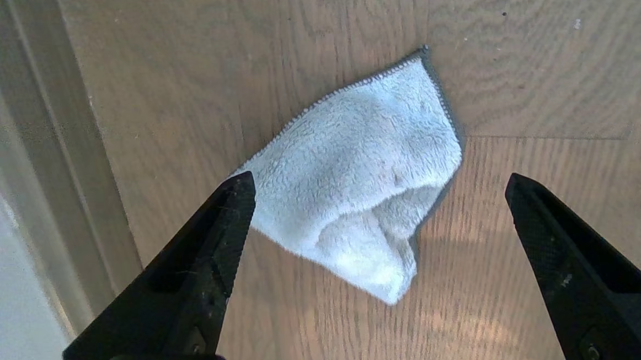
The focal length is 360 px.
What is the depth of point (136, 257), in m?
0.318
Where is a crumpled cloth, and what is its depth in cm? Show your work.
Location: (363, 203)
Opposite edges: (306, 258), (416, 53)
Apparent span = sqrt((416 - 306)^2 + (258 - 53)^2) = 233 px
Physical span ≈ 13.6 cm
Distance = focal length * physical span / apparent span = 360 * 13.6 / 233 = 21.0 cm
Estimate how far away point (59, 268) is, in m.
0.254
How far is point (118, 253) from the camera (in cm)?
29.9
